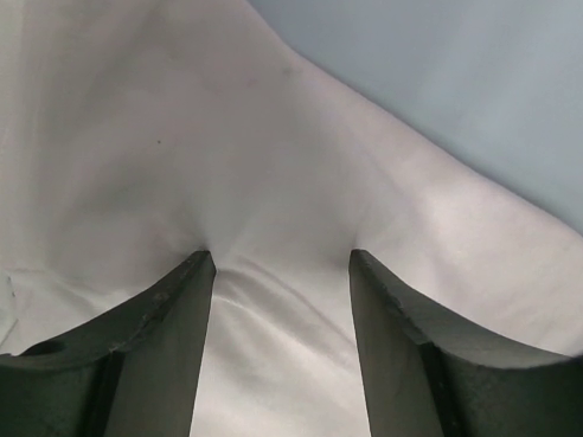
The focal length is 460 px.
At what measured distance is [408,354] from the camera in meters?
0.09

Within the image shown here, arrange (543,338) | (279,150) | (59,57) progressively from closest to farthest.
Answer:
(59,57) → (279,150) → (543,338)

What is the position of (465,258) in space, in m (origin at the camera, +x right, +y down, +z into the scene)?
(0.064, 0.015, 0.173)

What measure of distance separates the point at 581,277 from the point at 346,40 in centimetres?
13.4

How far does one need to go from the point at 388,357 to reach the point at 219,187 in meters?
0.07

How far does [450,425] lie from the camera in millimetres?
65

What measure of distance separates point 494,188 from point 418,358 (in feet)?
0.35

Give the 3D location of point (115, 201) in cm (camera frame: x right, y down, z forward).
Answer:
(-5.4, -0.5, 14.1)

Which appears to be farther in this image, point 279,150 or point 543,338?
point 543,338

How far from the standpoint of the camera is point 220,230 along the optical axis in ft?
0.49

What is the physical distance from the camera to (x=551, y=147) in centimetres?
16.5

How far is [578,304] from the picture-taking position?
19.2cm

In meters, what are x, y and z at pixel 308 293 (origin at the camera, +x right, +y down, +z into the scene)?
(0.006, 0.026, 0.163)

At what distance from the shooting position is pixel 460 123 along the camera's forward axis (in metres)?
0.15

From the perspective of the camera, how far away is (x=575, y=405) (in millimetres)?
43

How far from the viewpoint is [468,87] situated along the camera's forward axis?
0.493 feet

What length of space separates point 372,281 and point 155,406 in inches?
2.31

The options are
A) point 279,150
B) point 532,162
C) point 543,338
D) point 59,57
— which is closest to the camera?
point 59,57

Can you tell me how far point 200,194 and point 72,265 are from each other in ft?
0.15

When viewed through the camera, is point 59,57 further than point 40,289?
No

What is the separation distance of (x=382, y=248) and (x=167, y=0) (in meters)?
0.10

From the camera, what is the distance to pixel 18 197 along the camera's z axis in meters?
0.14
